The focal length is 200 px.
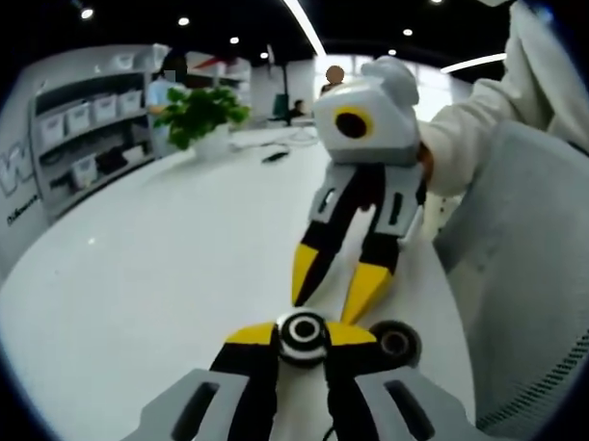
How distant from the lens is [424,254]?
19.6 centimetres

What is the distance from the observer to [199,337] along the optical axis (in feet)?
0.42

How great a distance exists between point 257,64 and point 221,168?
515.6cm

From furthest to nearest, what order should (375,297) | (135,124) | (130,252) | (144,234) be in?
(135,124) → (144,234) → (130,252) → (375,297)

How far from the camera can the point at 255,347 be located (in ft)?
0.25

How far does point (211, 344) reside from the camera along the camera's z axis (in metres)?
0.12

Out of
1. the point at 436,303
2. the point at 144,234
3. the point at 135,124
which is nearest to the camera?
the point at 436,303

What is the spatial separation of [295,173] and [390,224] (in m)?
0.35

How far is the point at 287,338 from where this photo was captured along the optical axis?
0.11 meters

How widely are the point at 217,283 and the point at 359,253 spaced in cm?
14.8

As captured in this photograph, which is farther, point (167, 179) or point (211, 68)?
point (211, 68)

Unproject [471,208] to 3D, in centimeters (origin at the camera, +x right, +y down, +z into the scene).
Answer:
(20.2, -1.6, 16.9)

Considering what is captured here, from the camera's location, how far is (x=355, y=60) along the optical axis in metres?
3.71

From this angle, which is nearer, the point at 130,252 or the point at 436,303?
the point at 436,303

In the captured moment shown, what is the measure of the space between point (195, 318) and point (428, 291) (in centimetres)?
20.9

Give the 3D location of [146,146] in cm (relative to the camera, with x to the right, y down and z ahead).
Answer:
(-194.0, -98.1, 204.3)

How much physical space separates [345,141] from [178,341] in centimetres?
20.2

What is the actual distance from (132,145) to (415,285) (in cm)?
303.9

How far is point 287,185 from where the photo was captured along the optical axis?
39.4 centimetres

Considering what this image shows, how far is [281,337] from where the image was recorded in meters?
0.11

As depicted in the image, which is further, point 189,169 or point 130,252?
point 189,169

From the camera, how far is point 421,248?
205 mm

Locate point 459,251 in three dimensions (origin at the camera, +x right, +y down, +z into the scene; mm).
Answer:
(184, 33, 173)
